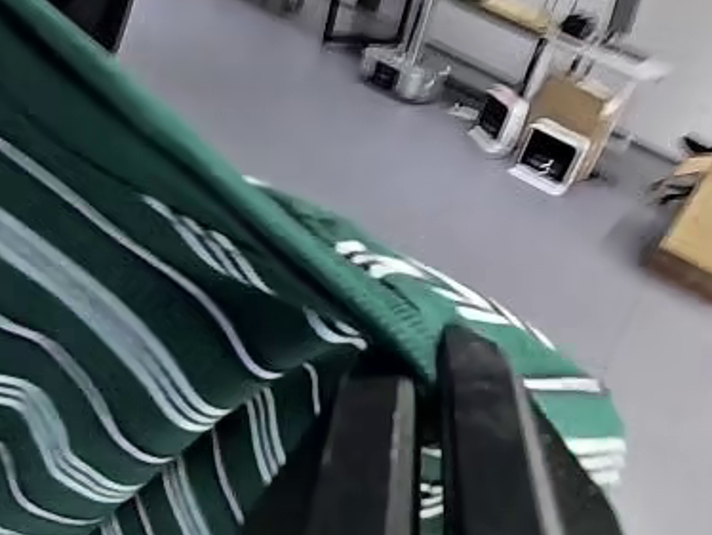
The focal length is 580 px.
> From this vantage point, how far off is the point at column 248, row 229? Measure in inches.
3.8 in
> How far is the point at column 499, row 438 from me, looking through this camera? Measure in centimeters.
6.4 cm
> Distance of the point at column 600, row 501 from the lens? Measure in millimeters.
60 mm
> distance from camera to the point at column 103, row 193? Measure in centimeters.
12.5 cm
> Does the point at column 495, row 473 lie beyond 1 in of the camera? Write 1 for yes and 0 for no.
1
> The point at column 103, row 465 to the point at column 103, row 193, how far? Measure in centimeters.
6.8 cm
